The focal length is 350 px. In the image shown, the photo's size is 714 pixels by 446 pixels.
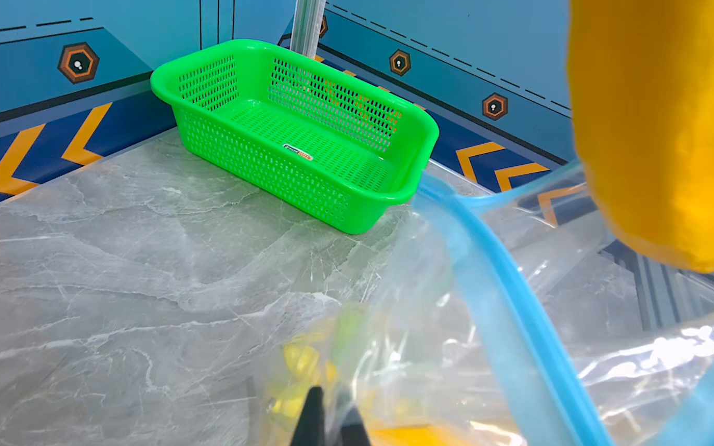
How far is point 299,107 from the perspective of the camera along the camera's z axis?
0.629 meters

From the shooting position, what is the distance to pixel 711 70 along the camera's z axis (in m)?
0.070

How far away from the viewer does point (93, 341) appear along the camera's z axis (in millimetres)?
292

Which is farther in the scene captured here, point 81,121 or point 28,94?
point 81,121

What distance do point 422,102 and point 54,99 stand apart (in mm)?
588

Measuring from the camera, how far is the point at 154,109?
496 millimetres

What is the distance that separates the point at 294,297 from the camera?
382mm

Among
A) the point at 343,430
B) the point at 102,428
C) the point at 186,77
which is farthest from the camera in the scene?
the point at 186,77

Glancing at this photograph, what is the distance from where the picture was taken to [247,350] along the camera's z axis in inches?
12.93

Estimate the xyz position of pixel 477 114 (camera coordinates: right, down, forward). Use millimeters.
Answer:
(224, -192, 664)

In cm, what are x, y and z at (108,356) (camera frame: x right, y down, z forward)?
(-21.2, 10.7, 28.9)

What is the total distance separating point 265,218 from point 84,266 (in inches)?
7.73

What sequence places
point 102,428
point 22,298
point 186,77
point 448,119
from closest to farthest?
point 102,428, point 22,298, point 186,77, point 448,119

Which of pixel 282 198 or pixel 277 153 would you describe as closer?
pixel 277 153

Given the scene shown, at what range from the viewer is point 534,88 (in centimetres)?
60.6

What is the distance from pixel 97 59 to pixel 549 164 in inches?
28.11

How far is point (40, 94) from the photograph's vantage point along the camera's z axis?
35.7 cm

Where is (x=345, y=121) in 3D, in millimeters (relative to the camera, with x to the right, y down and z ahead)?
(-23, -171, 617)

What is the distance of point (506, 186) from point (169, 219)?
0.599m

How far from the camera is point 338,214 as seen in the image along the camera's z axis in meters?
0.438

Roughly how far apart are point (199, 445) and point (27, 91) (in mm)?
383

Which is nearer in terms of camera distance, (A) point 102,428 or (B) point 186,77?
(A) point 102,428

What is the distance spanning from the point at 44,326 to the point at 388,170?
0.483 m
